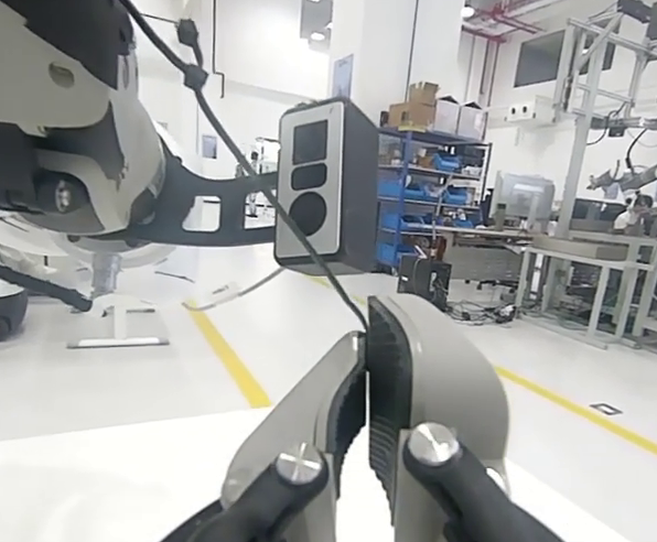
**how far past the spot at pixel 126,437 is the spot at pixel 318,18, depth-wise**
Roughly 637 centimeters.

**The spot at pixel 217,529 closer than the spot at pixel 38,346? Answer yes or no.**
Yes.

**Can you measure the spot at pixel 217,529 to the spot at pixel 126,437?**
I get 52 centimeters.

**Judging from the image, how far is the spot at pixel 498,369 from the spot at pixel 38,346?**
Estimated: 247 centimeters.

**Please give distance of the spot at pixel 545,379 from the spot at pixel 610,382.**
Around 41 centimeters, point to point.

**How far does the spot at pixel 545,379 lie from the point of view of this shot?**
Estimated at 263 centimeters.

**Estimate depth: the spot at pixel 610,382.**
It's roughly 266 centimeters from the lens.

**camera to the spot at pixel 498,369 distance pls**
I'd say 277 centimeters.

